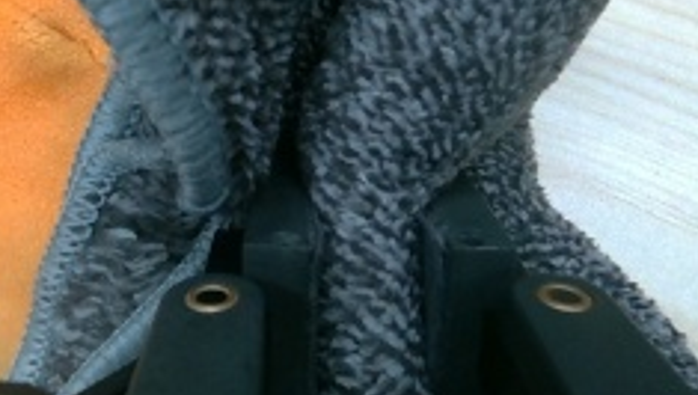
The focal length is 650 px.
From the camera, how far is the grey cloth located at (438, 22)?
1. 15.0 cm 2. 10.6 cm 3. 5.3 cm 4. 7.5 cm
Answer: 4.
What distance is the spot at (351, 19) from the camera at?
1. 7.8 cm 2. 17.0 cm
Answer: 1.
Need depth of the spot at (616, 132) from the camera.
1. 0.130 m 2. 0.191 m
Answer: 2.
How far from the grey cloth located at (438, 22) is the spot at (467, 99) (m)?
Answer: 0.011 m
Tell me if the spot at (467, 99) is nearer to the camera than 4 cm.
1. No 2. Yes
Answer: 1.
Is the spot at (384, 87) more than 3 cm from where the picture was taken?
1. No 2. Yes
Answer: 2.
